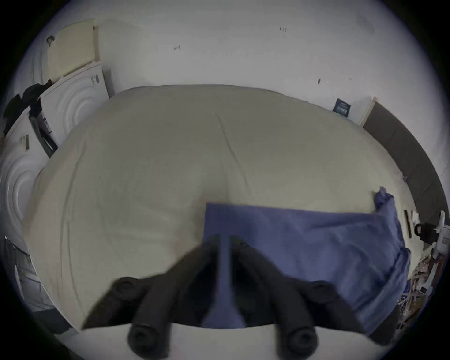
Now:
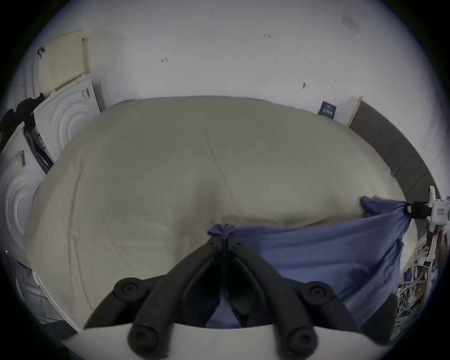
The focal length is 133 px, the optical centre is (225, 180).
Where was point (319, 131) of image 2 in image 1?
[333, 128]
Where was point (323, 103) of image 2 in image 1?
[338, 100]
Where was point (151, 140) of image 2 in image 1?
[159, 125]
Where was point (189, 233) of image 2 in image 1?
[193, 224]
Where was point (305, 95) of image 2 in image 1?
[320, 91]
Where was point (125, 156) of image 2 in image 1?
[130, 141]
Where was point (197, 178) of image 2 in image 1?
[206, 166]
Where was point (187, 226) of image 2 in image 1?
[191, 216]
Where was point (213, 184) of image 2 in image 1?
[223, 172]
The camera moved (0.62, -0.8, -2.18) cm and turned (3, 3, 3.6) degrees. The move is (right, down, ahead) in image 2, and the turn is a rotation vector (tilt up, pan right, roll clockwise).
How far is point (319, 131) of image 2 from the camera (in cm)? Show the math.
In image 1: (333, 128)
Lens distortion: too large to triangulate
Depth by eye: about 55.4 cm
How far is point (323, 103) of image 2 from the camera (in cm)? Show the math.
In image 1: (338, 100)
Lens distortion: too large to triangulate
Depth by eye: about 75.7 cm
